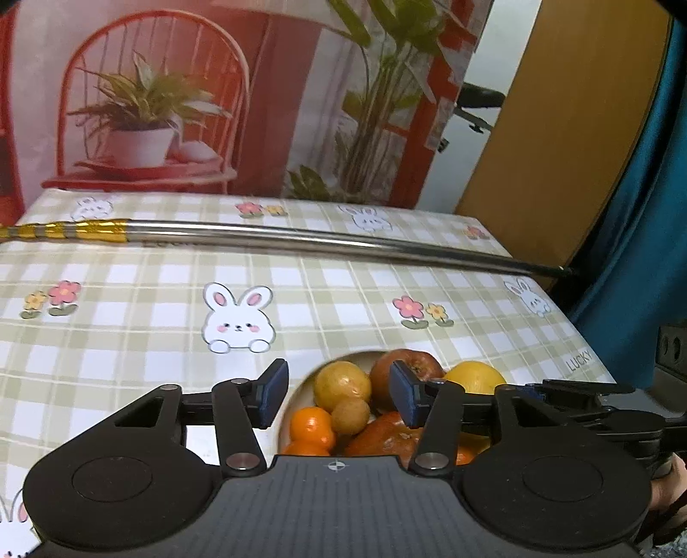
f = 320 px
Along the viewing direction, how far away is the small bright orange mandarin near (311, 426)?
[1] 9.8 centimetres
[2] 20.1 centimetres
[2]
Tell me how far into the scene the yellow-orange citrus near (341, 384) sits, measured from the camera.
[1] 12.9 centimetres
[2] 22.5 centimetres
[2]
At what distance from the camera does the bench near (129, 308) appear?
[1] 26.9 centimetres
[2] 54.5 centimetres
[3] 110.5 centimetres
[1]
Estimate the distance between the camera and the spot at (499, 297).
[1] 23.7 centimetres
[2] 6.3 centimetres
[3] 12.2 centimetres
[4] 45.8 centimetres
[4]
Which is more close to camera, the small round tan-brown fruit near (349, 415) or the spot at (304, 258)?
[1] the small round tan-brown fruit near (349, 415)
[2] the spot at (304, 258)
[1]
Quick one: how much further out is the spot at (90, 238) than the spot at (381, 410)?
[1] 4.1 centimetres
[2] 7.3 centimetres
[2]
Can you tell if the spot at (115, 363) is closer to the camera than the spot at (198, 208)?
[1] Yes
[2] No
[1]
